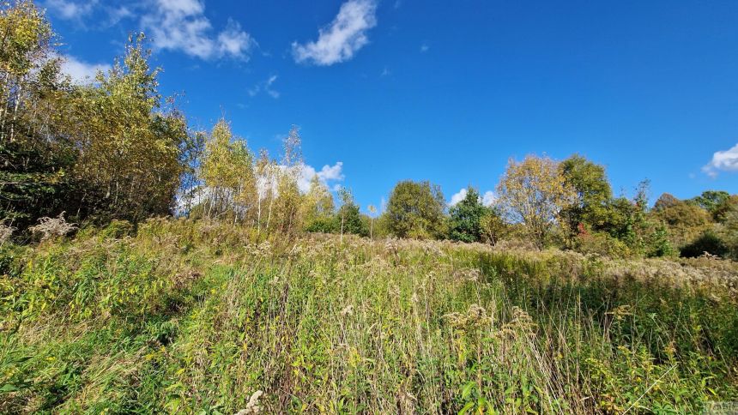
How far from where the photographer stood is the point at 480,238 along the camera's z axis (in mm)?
30984

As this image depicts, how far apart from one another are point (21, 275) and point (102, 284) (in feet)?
5.44

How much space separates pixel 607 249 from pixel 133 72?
2573cm

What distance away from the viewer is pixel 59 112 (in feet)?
43.4

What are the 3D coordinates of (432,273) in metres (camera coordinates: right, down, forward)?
(1.00, 1.04, 4.54)

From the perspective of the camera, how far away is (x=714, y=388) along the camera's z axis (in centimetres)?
265

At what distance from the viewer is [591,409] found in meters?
2.39

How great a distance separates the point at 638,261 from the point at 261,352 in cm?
1191

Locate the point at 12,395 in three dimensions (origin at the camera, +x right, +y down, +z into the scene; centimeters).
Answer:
(-257, 136, 206)

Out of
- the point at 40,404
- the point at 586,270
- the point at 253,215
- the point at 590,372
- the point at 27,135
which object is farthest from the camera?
the point at 253,215

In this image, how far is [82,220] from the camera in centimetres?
1035

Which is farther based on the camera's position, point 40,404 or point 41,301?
point 41,301

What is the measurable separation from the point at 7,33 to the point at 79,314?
1209 cm

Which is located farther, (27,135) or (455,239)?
(455,239)

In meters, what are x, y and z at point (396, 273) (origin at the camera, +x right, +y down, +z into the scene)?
(0.52, 1.25, 5.45)

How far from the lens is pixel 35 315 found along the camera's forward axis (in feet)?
11.5

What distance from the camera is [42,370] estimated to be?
246 cm

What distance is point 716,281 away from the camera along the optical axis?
503 centimetres

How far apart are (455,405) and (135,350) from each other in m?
3.45

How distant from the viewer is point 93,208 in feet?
38.0

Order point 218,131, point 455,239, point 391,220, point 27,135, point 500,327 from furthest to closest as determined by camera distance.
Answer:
point 391,220 → point 455,239 → point 218,131 → point 27,135 → point 500,327

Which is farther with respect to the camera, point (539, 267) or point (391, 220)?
point (391, 220)

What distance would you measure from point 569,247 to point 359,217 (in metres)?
27.1
